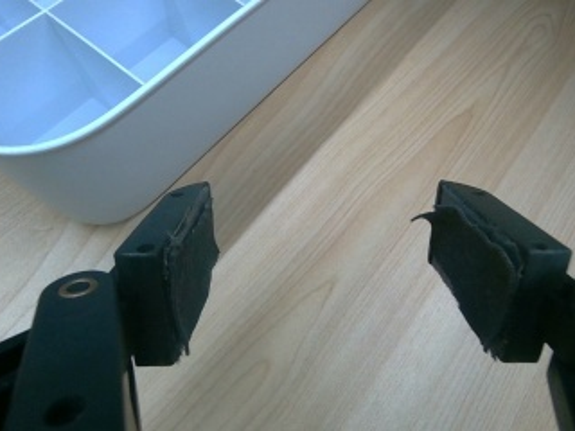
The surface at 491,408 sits 6.9 in from the camera.
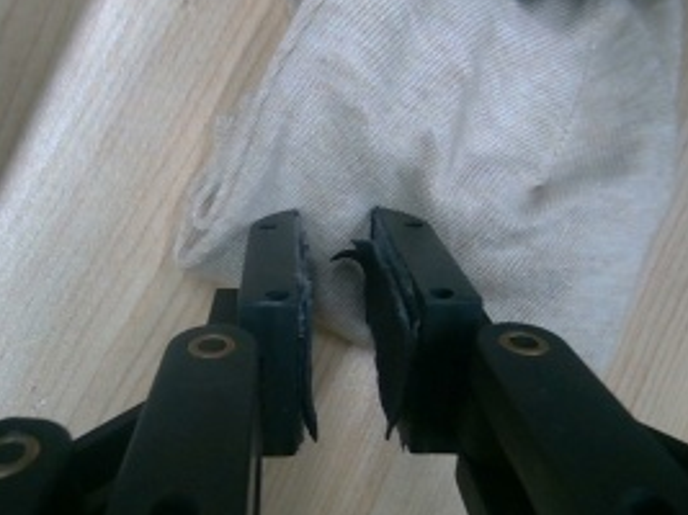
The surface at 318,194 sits 3.5 in from the camera.
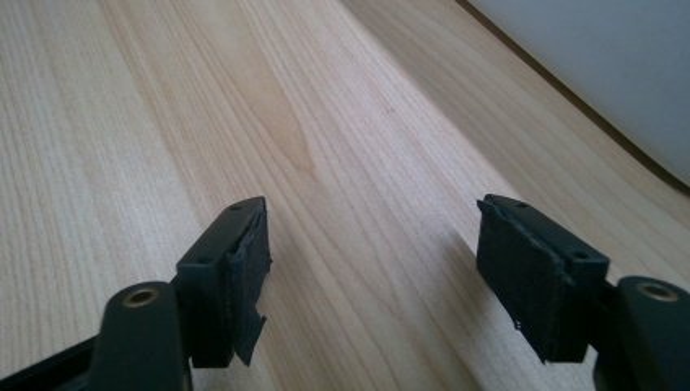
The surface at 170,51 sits 5.6 in from the camera.
